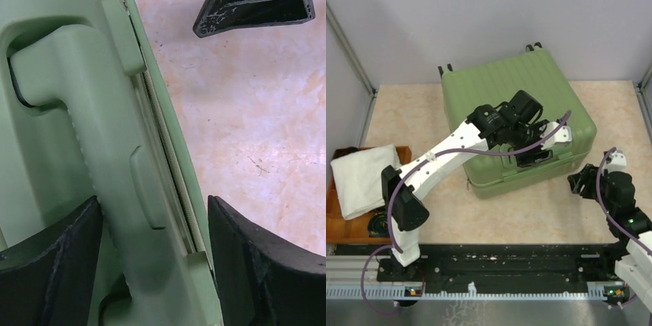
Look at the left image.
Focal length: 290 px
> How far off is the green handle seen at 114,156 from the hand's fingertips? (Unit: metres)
Estimated at 0.03m.
